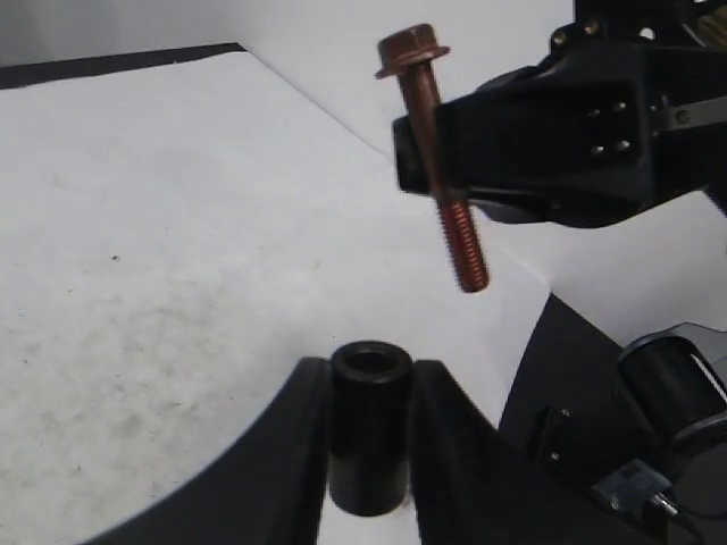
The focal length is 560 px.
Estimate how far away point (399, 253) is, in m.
0.685
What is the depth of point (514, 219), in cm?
20.1
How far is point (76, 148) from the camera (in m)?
0.548
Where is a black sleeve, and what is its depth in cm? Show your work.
Pixel: (369, 422)
Edges: (369, 516), (371, 341)
Span in pixels = sqrt((371 - 369)^2 + (516 - 341)^2) = 175 px
Real span ≈ 3.5 cm
Distance = focal length * real span / span in pixels = 560 * 3.5 / 175 = 11.2 cm
